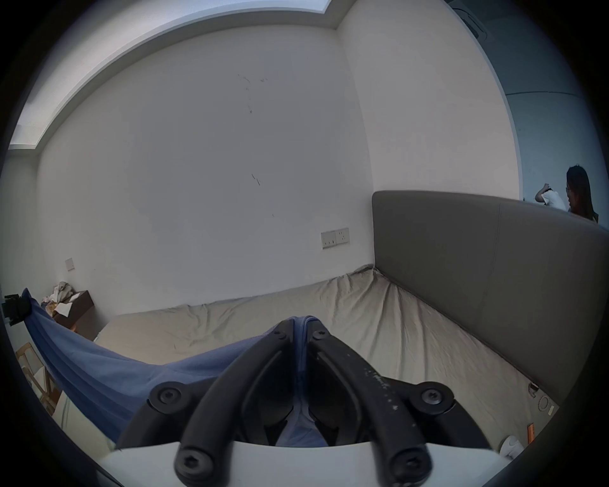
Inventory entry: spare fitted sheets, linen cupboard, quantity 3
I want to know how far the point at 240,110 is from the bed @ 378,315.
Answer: Around 1215 mm.
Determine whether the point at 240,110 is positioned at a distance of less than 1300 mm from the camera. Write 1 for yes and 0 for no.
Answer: 1
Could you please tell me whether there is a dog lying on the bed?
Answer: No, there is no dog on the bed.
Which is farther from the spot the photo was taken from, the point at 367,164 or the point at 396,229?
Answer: The point at 367,164.
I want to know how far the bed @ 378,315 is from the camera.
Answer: Around 696 mm.
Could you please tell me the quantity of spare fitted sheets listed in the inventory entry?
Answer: The listed quantity of spare fitted sheets is 3.
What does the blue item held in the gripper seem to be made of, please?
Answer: Soft fabric
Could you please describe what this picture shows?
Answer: A black gripper holds a blue cloth over a bed with a beige sheet and a grey headboard, in a room with pale walls.
